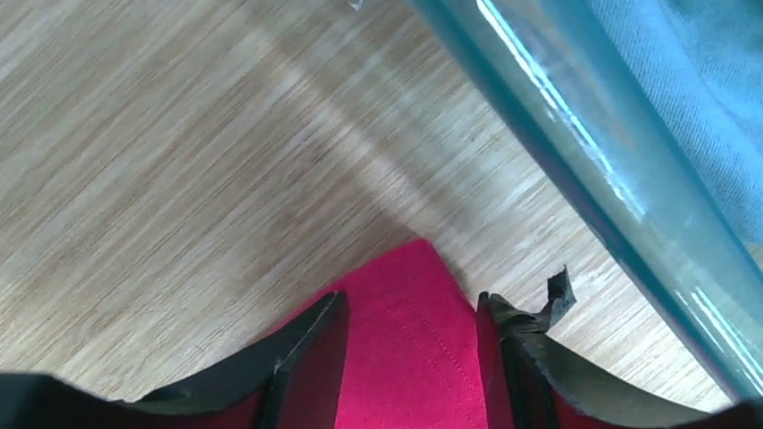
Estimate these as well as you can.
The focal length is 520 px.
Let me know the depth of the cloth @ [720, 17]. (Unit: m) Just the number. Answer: 0.10
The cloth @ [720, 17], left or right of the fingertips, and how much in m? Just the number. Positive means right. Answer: 0.06
